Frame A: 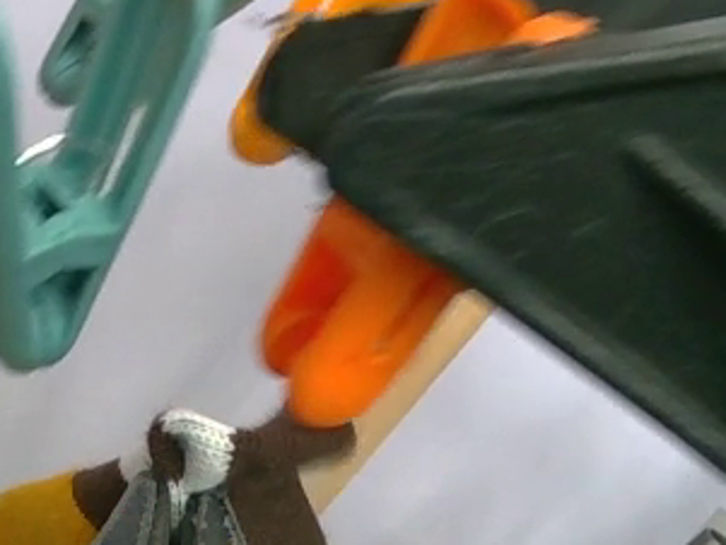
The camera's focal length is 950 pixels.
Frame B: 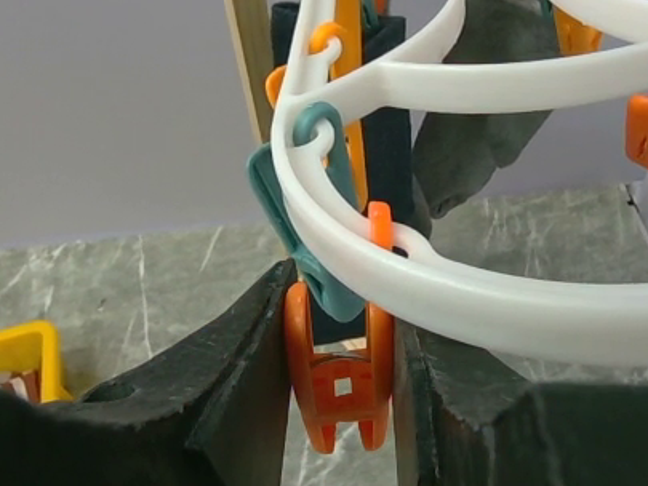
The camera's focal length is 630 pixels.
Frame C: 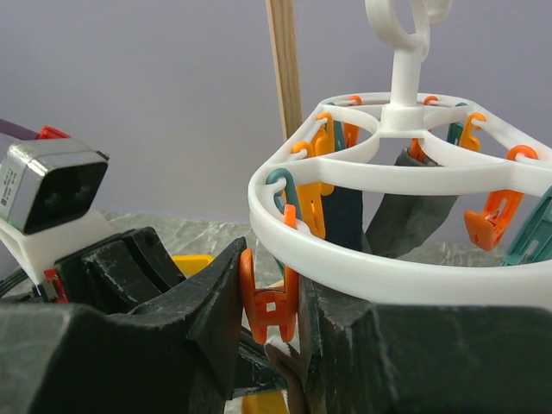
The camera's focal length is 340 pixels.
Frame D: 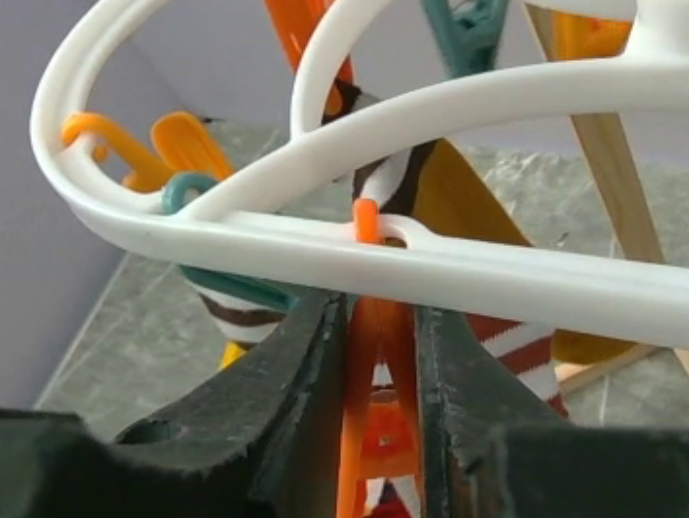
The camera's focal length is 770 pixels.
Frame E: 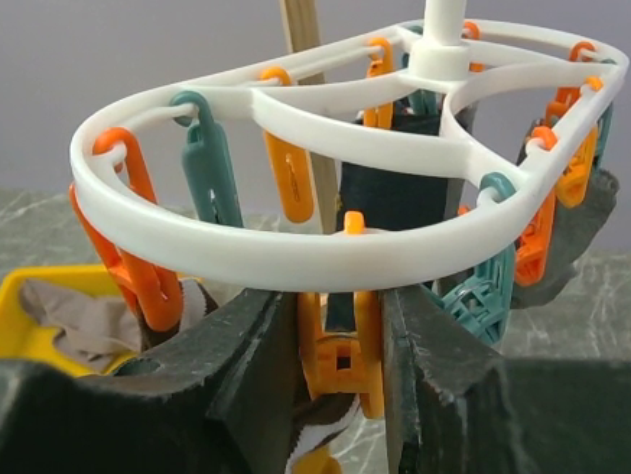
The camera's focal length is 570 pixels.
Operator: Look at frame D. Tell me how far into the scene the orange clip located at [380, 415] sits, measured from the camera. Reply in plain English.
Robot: Roughly 5.8 inches from the viewpoint.
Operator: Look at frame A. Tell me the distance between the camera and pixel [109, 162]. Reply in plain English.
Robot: 4.3 inches or so.
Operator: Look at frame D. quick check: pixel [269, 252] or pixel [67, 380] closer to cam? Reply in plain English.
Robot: Pixel [269, 252] sits closer.
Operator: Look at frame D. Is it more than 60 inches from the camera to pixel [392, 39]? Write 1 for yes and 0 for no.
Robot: 0
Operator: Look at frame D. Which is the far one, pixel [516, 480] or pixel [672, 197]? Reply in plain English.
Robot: Pixel [672, 197] is farther.
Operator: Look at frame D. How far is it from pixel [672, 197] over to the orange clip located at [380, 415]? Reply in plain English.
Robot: About 22.1 inches apart.
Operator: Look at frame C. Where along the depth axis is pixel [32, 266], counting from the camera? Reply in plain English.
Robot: 6.4 inches, roughly.
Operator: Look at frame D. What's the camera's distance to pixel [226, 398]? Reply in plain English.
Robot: About 3.5 inches from the camera.
